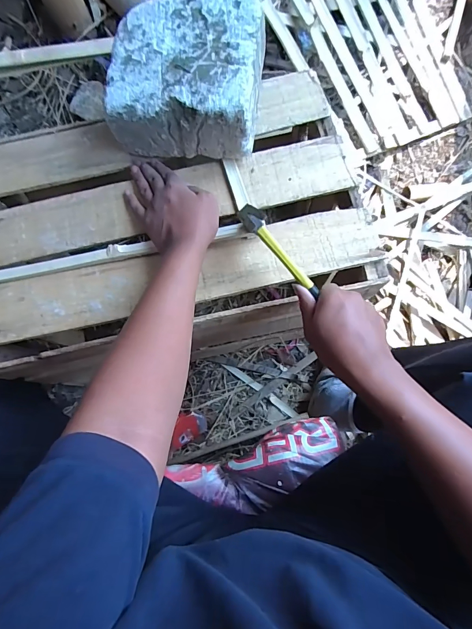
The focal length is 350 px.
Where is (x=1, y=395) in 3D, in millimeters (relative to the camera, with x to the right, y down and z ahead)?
(-373, 130, 560)

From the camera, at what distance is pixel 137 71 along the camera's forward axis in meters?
0.46

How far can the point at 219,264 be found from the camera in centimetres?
49.9

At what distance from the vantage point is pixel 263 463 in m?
0.55

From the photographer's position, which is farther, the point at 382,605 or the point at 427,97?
the point at 427,97

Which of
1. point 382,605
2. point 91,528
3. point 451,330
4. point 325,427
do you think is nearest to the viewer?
point 91,528

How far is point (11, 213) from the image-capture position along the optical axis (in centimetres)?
53.1

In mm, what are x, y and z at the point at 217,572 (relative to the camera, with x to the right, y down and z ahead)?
(-16, 233, 315)

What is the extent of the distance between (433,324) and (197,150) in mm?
643

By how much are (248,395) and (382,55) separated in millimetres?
892

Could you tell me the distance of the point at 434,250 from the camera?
86.5 centimetres

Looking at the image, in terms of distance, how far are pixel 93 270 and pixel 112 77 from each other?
0.25 metres

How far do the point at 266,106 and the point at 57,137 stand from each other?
328 mm

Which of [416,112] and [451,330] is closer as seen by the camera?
[451,330]

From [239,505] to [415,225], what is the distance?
68.7 cm

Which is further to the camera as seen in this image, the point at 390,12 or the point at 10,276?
the point at 390,12

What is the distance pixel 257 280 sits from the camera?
489mm

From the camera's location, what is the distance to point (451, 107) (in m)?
0.89

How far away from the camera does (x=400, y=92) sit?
0.88 meters

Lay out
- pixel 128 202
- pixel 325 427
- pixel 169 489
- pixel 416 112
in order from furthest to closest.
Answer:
1. pixel 416 112
2. pixel 325 427
3. pixel 128 202
4. pixel 169 489

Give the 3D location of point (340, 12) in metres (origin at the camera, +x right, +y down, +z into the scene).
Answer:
(0.254, -0.730, 0.876)

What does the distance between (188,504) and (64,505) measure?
264mm

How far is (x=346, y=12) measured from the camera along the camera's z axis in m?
0.88
